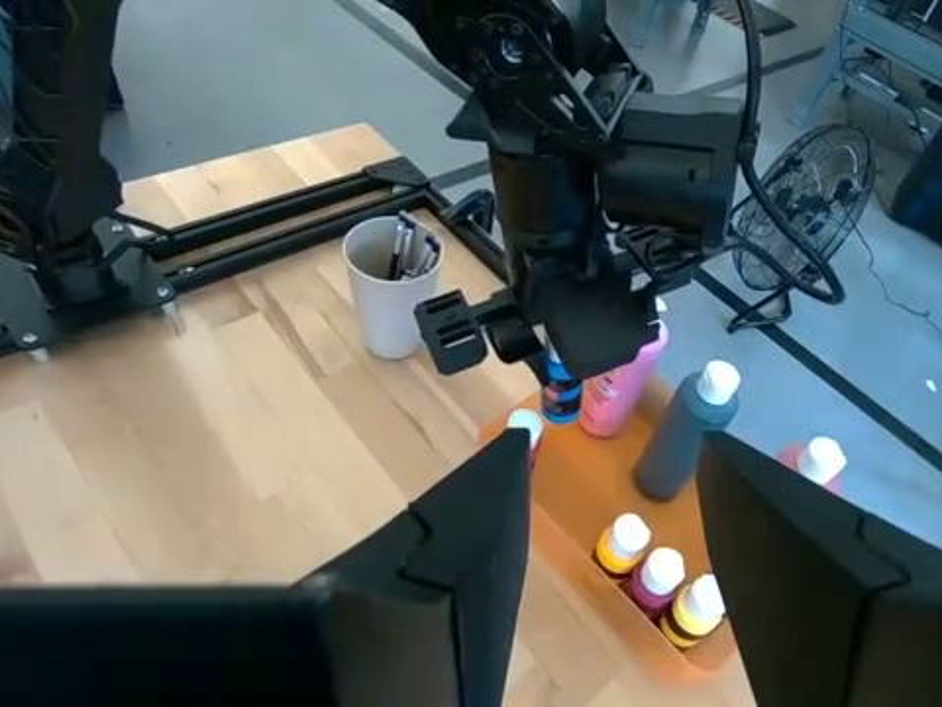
Relative to my fingers, the grey bottle @ (703, 409) is on my right.
Only counting the approach direction, the grey bottle @ (703, 409) is forward of the fingertip plane by 35cm.
